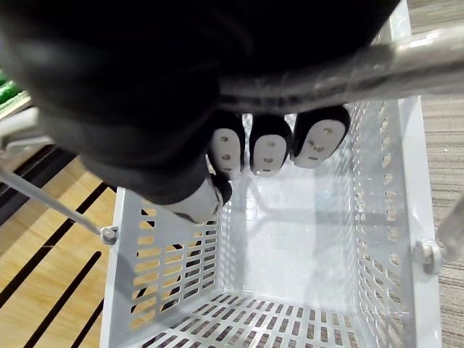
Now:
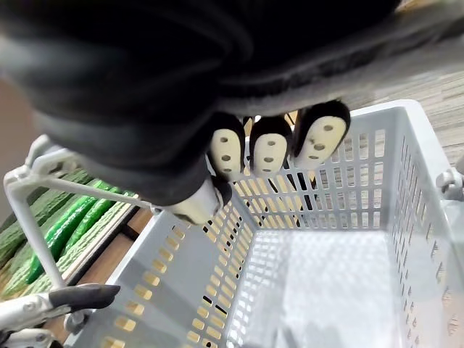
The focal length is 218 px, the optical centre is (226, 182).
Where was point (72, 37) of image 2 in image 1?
on the gripper
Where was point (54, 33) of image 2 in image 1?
on the gripper
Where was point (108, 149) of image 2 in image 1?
on the gripper
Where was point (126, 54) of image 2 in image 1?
on the gripper
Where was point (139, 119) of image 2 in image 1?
on the gripper
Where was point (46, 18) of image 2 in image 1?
on the gripper
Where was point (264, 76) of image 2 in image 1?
on the gripper
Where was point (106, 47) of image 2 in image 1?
on the gripper
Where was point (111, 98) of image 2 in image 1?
on the gripper
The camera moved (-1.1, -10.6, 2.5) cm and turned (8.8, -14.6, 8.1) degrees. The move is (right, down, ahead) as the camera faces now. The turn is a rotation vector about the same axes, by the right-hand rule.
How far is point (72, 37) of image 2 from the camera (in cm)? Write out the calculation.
Same point in image 1: it moves with the camera, so can't triangulate
Depth ≈ 4.0 cm
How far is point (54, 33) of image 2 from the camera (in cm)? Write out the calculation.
Same point in image 1: it moves with the camera, so can't triangulate
Depth ≈ 3.9 cm
